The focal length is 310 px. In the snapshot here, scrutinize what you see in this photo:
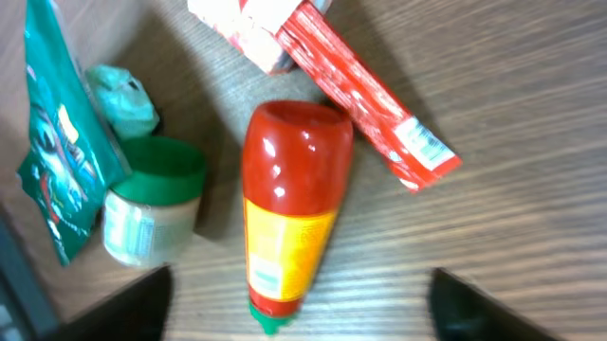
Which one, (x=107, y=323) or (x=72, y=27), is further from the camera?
(x=72, y=27)

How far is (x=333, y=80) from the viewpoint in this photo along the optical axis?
0.164 meters

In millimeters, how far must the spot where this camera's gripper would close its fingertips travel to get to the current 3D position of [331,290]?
152

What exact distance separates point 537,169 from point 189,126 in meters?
0.236

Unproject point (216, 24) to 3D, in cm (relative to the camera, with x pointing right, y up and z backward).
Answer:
(-5.1, 8.9, -18.7)

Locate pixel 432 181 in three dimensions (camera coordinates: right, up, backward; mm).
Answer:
(74, -7, -172)

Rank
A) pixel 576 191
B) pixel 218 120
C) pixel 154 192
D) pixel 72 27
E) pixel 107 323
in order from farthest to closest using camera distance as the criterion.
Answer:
1. pixel 72 27
2. pixel 218 120
3. pixel 154 192
4. pixel 576 191
5. pixel 107 323

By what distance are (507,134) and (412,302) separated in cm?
12.3

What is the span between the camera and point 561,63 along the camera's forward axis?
0.469ft

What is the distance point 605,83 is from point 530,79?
28mm

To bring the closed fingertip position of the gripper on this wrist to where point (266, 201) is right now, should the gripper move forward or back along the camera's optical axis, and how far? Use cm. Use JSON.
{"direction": "forward", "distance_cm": 7.4}

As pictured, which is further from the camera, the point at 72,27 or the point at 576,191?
the point at 72,27

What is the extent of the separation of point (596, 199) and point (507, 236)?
0.140 feet

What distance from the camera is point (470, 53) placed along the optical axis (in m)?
0.157

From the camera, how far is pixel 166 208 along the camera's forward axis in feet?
0.690

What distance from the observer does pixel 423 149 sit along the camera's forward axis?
166 millimetres

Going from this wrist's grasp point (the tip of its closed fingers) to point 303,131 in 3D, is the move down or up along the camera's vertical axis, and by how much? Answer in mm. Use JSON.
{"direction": "up", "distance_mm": 54}

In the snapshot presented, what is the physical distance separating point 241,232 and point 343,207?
9.5 centimetres

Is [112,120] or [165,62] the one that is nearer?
[112,120]

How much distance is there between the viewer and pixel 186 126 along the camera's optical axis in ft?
0.827

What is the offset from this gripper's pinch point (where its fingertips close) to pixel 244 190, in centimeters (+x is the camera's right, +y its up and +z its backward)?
(-3.3, 2.2, -8.8)

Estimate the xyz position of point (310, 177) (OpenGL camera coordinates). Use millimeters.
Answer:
(5, -4, -159)

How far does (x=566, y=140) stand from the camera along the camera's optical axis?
150 millimetres

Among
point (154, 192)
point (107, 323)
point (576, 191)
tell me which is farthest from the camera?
point (154, 192)

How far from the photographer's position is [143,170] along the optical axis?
0.661ft

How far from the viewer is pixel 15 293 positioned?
436mm

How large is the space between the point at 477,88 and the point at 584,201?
0.077 m
